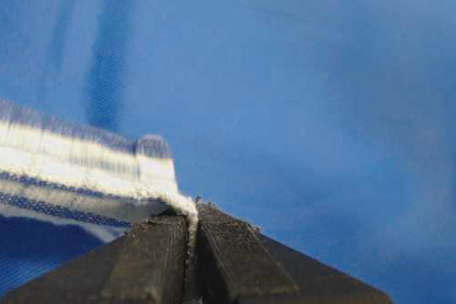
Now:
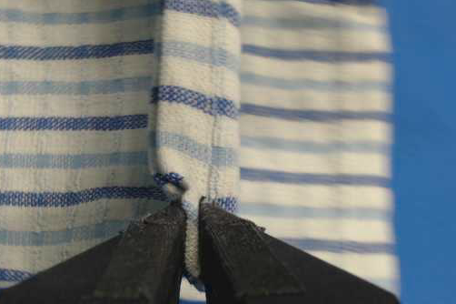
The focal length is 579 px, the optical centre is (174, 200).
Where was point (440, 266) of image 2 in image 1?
out of view
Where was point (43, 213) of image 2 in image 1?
out of view
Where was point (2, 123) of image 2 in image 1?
out of view
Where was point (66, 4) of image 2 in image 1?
out of view
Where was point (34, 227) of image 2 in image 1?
out of view
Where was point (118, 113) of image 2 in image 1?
out of view
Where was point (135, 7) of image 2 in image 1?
out of view
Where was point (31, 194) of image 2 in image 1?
out of view
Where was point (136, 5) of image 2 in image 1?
out of view
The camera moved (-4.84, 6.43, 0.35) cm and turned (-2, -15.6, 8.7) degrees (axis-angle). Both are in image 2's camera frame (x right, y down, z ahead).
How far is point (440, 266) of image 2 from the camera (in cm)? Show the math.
Match in image 1: out of view, so can't triangulate
Depth ~ 22.6 cm
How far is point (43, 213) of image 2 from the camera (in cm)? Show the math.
Match in image 1: out of view, so can't triangulate
Depth ~ 19.9 cm
